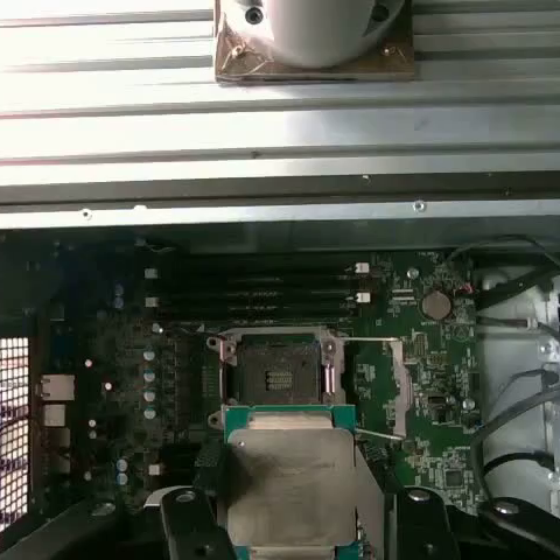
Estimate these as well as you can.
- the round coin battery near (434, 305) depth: 0.329 metres
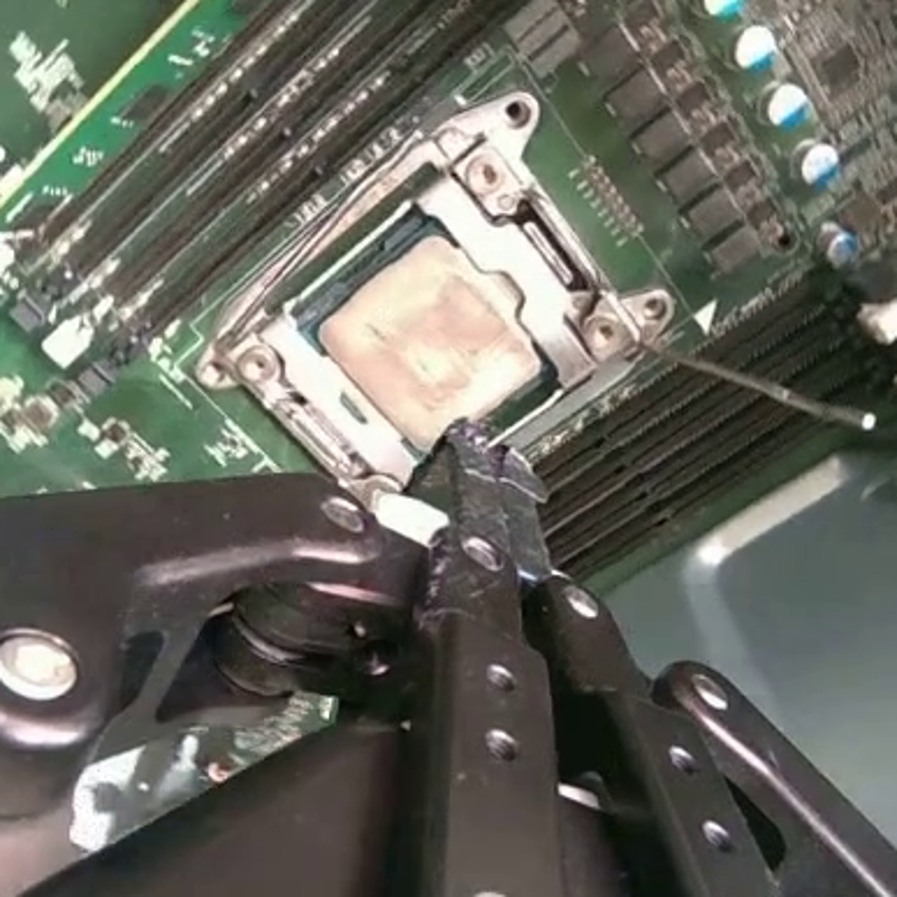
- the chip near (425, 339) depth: 0.218 metres
